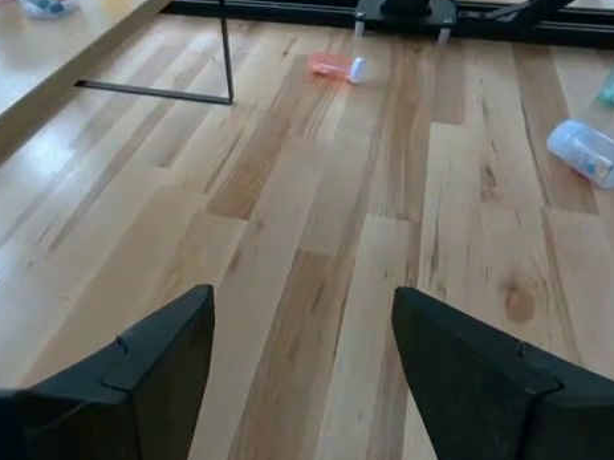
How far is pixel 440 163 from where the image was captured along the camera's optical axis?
389 mm

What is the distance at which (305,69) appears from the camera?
50.4 centimetres

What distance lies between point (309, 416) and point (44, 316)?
0.187 m

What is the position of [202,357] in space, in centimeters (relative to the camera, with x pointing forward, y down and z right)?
(8.9, 2.7, -2.2)

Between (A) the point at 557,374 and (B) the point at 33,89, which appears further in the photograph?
(B) the point at 33,89

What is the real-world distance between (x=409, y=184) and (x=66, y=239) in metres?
0.280

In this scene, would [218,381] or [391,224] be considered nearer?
[218,381]

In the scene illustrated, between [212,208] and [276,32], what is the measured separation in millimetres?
338

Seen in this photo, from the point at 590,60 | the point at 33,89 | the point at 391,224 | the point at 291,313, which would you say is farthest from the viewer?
the point at 590,60

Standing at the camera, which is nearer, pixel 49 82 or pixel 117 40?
pixel 49 82

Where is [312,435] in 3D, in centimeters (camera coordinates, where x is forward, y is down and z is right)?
(23.1, 11.1, 0.2)

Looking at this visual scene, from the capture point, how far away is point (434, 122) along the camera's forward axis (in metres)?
0.431

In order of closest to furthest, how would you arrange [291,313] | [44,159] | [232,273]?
[291,313], [232,273], [44,159]

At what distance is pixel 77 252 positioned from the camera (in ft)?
1.021

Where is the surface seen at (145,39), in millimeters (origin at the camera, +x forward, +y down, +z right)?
(561, -257, -218)

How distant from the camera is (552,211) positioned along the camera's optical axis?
0.350m

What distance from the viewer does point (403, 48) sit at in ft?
1.774

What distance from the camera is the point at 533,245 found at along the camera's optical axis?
0.325m

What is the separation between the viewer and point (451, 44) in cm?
54.9

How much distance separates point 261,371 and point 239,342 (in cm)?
2.4

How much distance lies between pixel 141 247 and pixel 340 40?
1.276 feet

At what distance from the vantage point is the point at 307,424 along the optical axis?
9.24 inches

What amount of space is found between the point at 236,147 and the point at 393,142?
146 mm
